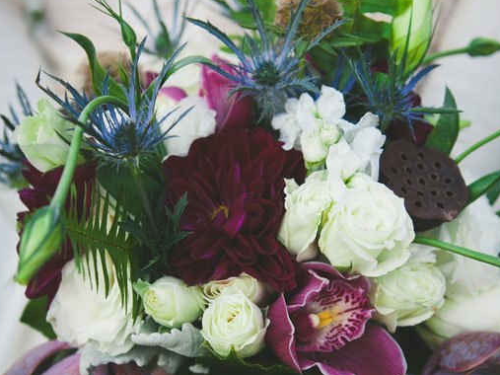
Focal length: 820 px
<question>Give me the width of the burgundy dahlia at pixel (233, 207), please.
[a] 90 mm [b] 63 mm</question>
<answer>[a] 90 mm</answer>
